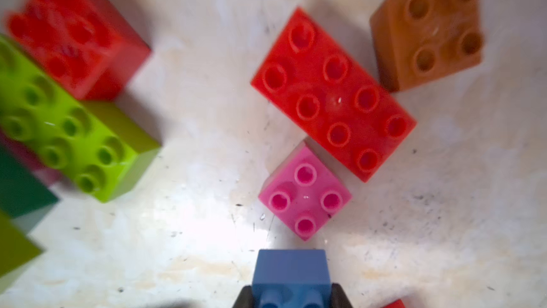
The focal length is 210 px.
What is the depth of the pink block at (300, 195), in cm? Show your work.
Physical size ≈ 3.1 cm
Endpoints: (278, 218), (328, 168)
Size in the image = √((328 − 278)² + (218 − 168)²) = 71 px
Distance = focal length × physical size ÷ size in the image = 210 × 3.1 ÷ 71 = 9.2 cm
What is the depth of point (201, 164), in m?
0.11
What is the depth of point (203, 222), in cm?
12.3
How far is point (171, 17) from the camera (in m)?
0.09
